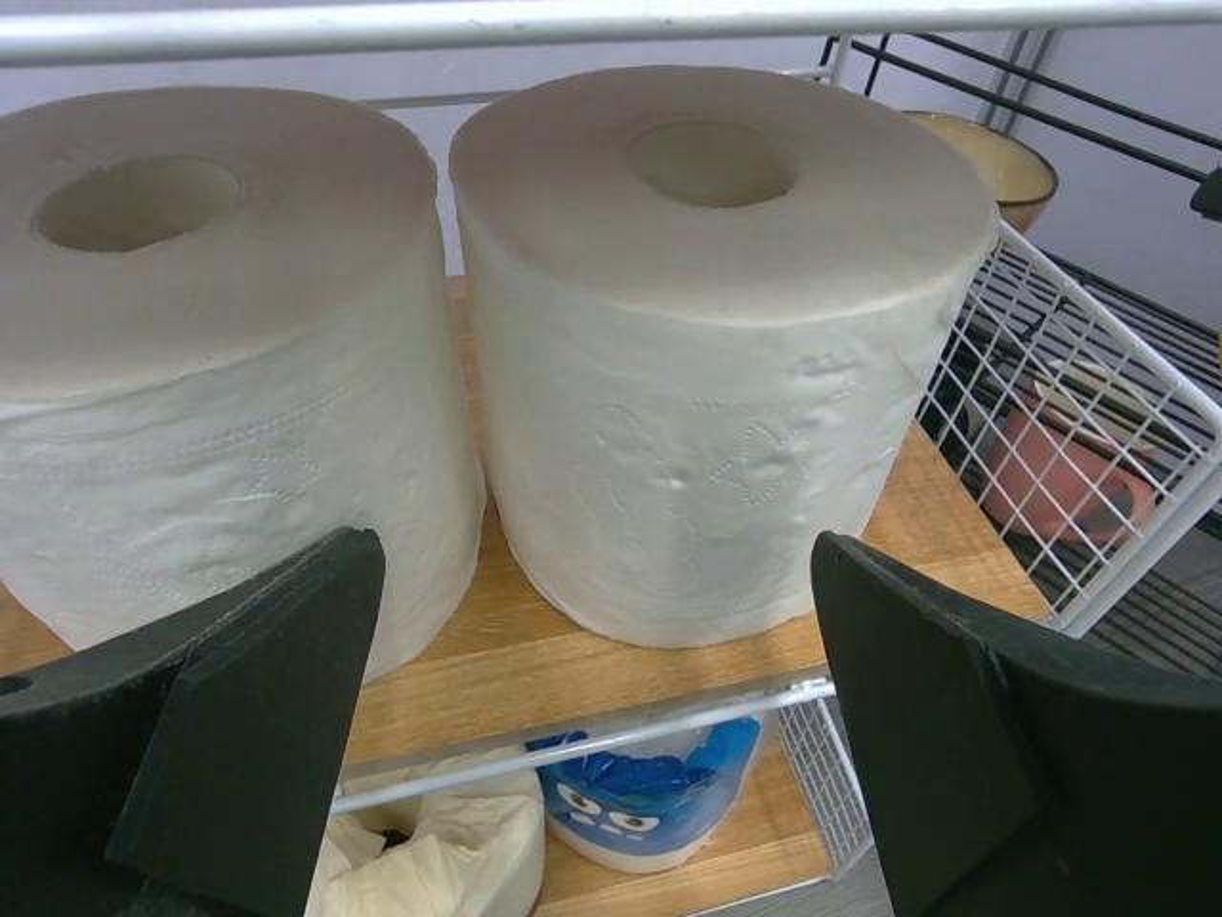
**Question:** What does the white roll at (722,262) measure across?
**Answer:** around 9.0 cm

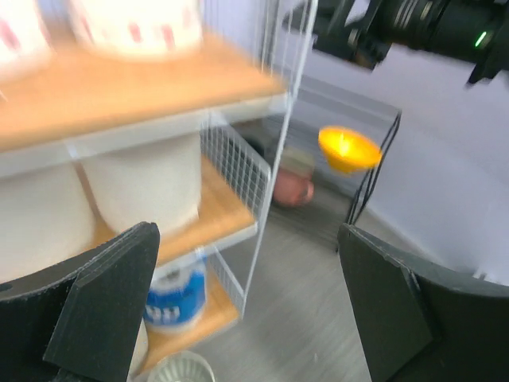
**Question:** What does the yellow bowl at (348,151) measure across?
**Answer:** around 11.8 cm

